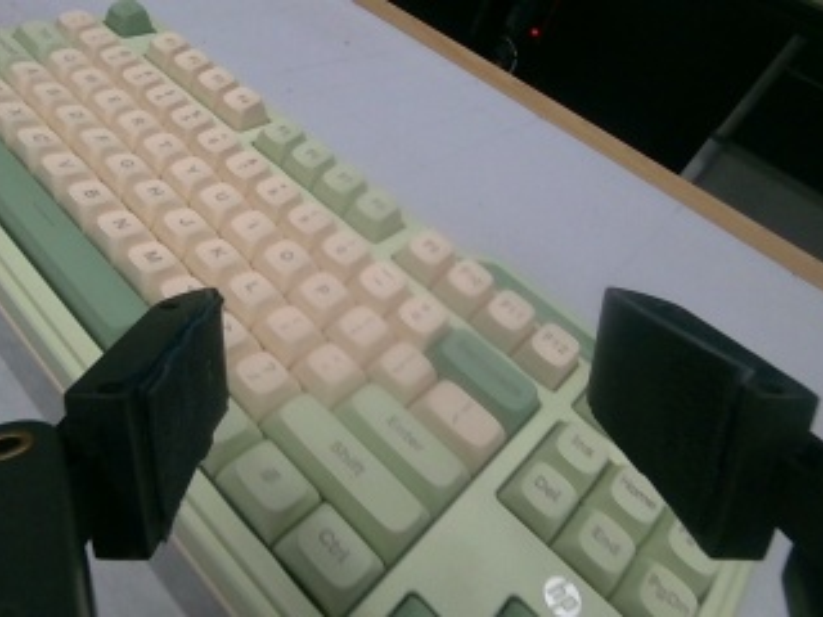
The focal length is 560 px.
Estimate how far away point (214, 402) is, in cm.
9.2
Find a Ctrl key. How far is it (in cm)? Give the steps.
Location: (325, 554)
Endpoints: (301, 585), (360, 535)
Apparent span = sqrt((360 - 301)^2 + (585 - 535)^2) = 77 px
Physical span ≈ 1.8 cm
Depth = focal length * physical span / apparent span = 560 * 1.8 / 77 = 13.1 cm
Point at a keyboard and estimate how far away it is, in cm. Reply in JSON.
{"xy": [415, 487], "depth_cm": 15.1}
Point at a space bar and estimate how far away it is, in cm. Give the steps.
Location: (106, 304)
Endpoints: (20, 246), (62, 212)
Apparent span = sqrt((62 - 20)^2 + (246 - 212)^2) = 54 px
Physical span ≈ 1.7 cm
Depth = focal length * physical span / apparent span = 560 * 1.7 / 54 = 17.6 cm
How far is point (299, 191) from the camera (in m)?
0.229
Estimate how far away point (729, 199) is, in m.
1.447
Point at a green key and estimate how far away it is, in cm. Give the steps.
Location: (469, 363)
Endpoints: (443, 340), (528, 414)
Apparent span = sqrt((528 - 443)^2 + (414 - 340)^2) = 113 px
Physical span ≈ 3.5 cm
Depth = focal length * physical span / apparent span = 560 * 3.5 / 113 = 17.3 cm
